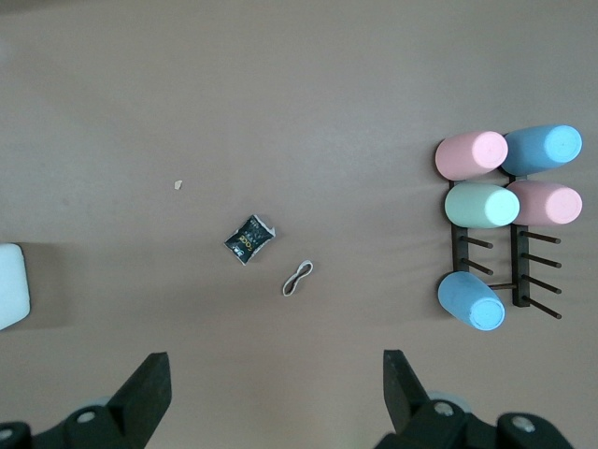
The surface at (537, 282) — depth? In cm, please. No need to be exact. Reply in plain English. Depth: 61 centimeters.
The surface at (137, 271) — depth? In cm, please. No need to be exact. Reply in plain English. Depth: 66 centimeters.
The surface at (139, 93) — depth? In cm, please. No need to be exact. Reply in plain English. Depth: 62 centimeters.
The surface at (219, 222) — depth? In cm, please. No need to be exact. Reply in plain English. Depth: 65 centimeters.
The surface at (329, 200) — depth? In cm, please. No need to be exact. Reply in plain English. Depth: 64 centimeters.
